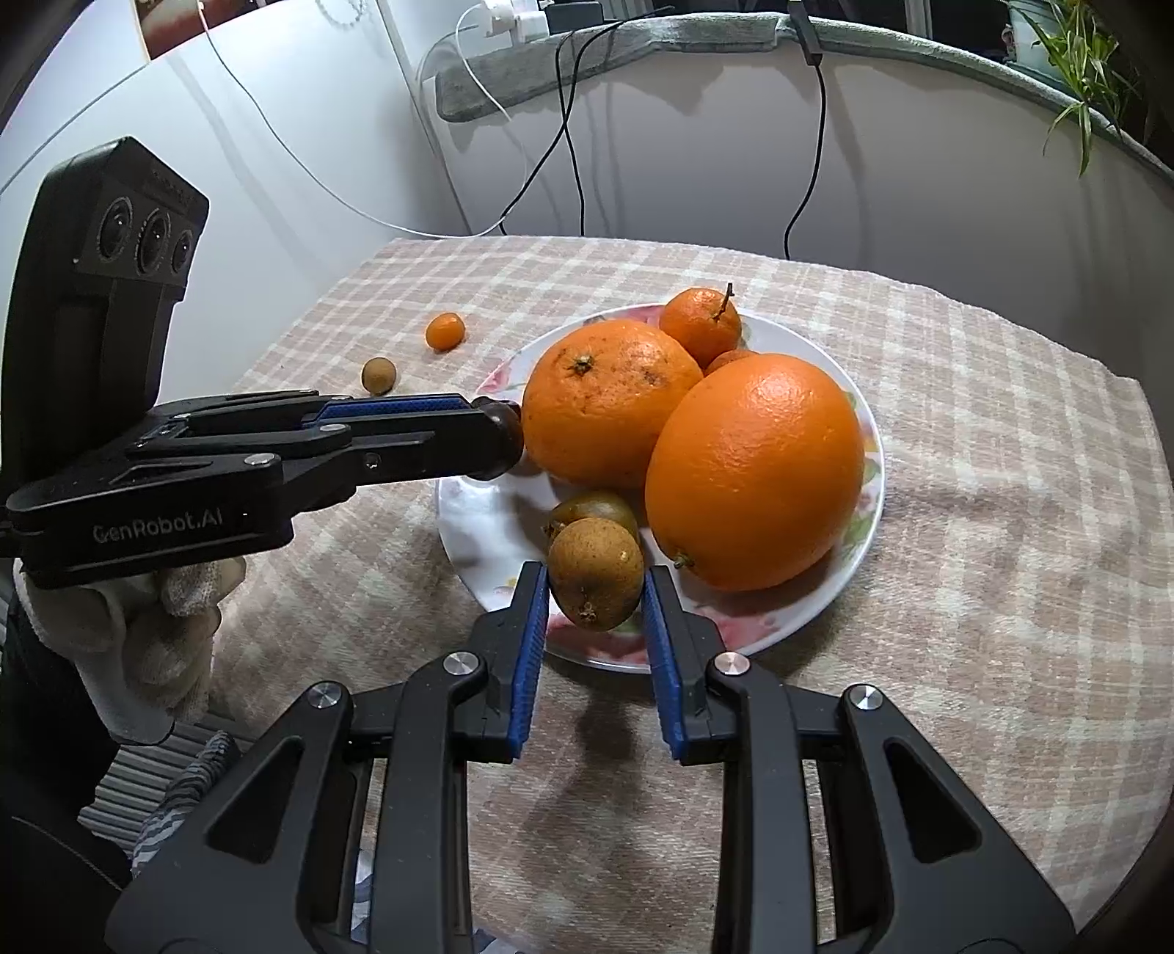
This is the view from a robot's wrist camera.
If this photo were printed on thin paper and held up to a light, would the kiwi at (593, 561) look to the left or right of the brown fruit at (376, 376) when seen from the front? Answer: right
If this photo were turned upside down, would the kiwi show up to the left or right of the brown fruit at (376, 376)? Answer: left
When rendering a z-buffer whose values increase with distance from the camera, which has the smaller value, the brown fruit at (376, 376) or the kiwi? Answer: the kiwi
